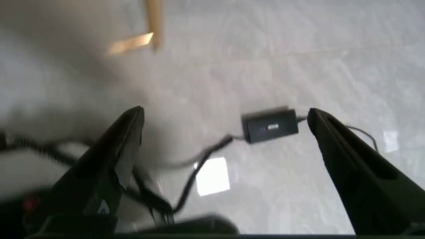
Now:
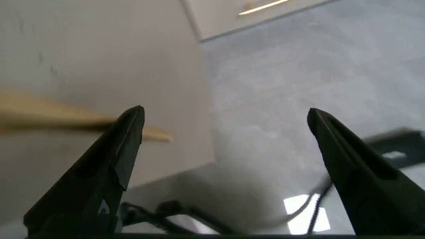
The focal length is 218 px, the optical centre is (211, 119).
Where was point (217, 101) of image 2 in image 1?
[130, 60]
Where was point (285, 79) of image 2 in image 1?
[200, 49]
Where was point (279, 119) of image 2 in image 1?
[191, 87]
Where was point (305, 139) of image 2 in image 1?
[210, 108]
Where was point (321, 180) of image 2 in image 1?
[217, 142]
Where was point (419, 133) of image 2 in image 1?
[294, 111]
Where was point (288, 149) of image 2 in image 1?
[195, 115]
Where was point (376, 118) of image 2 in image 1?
[268, 96]
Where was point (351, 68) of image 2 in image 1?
[257, 50]
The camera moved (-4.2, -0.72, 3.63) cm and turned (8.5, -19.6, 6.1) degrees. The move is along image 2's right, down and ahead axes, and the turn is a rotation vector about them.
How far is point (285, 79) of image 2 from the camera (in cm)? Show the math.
Match in image 1: (200, 49)
Lens distortion: small
Without the rotation = (200, 49) rotated by (-8.5, 19.6, -6.1) degrees = (270, 79)
Shift in x = 270 - 285 = -15 px
Pixels from centre = 270 - 211 = 59 px
Depth = (focal length · move right - pixels from centre · move ahead) / shift = (218 · (-4.2) - 59 · 3.63) / (-15) = (-915.6 - 214.17) / (-15) = -1129.77 / (-15) = 75.3 cm
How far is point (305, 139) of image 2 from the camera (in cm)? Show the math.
Match in image 1: (210, 108)
Lens distortion: small
Without the rotation = (210, 108) rotated by (-8.5, 19.6, -6.1) degrees = (288, 137)
Shift in x = 288 - 305 = -17 px
Pixels from centre = 288 - 211 = 77 px
Depth = (focal length · move right - pixels from centre · move ahead) / shift = (218 · (-4.2) - 77 · 3.63) / (-17) = (-915.6 - 279.51) / (-17) = -1195.11 / (-17) = 70.3 cm
